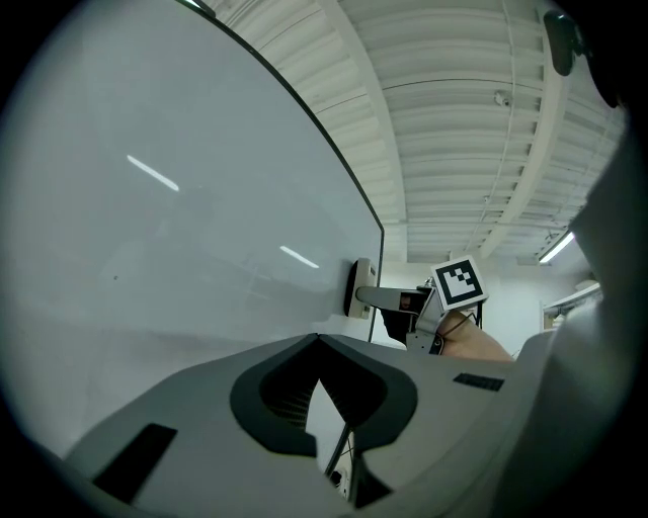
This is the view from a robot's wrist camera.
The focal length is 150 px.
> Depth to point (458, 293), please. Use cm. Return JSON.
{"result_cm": 15.8}
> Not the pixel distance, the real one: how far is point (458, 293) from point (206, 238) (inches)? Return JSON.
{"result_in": 11.6}
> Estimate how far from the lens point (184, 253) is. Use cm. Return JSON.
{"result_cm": 10.5}
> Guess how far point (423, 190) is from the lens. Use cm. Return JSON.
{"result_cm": 162.4}
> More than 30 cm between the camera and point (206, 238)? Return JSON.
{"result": false}
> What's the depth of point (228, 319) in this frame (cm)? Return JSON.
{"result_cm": 13.0}
